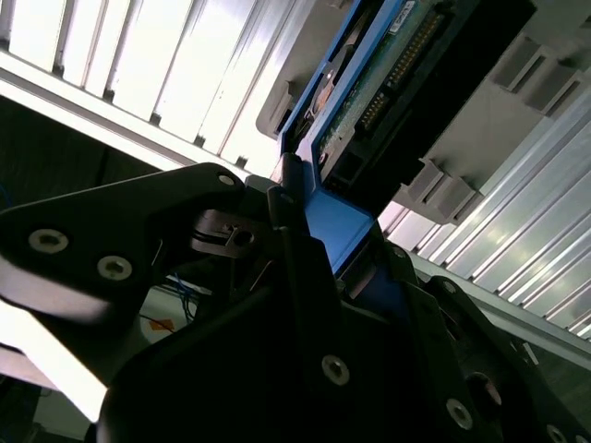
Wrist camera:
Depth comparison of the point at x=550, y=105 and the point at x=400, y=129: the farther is the point at x=550, y=105.
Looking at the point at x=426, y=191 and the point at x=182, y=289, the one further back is the point at x=182, y=289.
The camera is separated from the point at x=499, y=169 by 33 cm.
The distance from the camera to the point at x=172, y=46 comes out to 28 cm.
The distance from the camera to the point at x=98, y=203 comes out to 8 cm.
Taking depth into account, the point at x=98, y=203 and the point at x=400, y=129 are 9 cm apart.
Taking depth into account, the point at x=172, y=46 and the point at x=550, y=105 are 29 cm apart.
